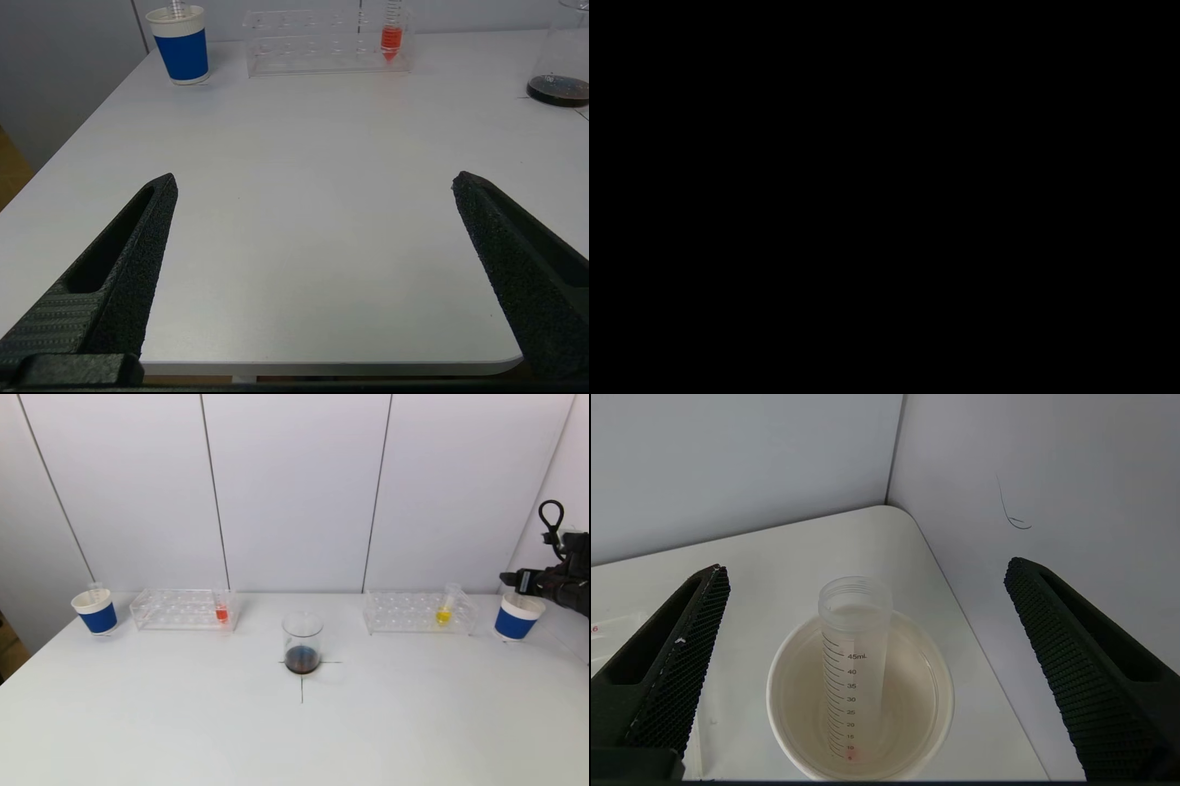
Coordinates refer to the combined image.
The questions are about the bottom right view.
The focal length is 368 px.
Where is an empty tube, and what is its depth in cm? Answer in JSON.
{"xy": [853, 662], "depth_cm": 16.5}
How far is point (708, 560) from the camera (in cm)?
29.2
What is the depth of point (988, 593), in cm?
22.8
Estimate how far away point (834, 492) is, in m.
0.319
